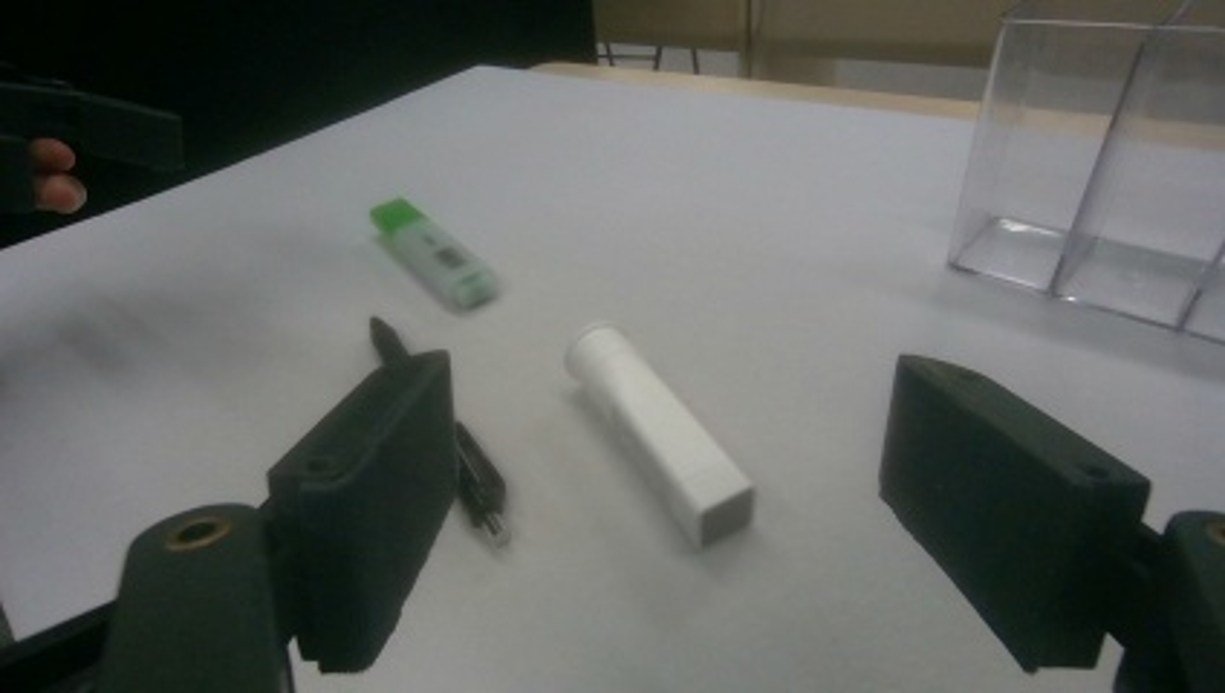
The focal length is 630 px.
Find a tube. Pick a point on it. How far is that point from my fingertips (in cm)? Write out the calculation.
Where the fingertips would meet: pixel (661, 383), depth ≈ 11.2 cm
Tube: pixel (660, 431), depth ≈ 19.5 cm
Forward = object depth − fingertip depth = 19.5 − 11.2 = 8.3 cm
Right of the fingertips ≈ 0.6 cm
Down from the fingertips ≈ 2.0 cm
Distance = √(forward² + right² + down²) = √(8.3² + 0.6² + 2.0²) = 8.6 cm
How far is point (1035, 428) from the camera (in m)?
0.075
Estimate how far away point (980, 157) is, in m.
0.255
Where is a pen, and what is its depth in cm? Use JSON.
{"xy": [478, 463], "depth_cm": 21.1}
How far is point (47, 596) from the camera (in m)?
0.201
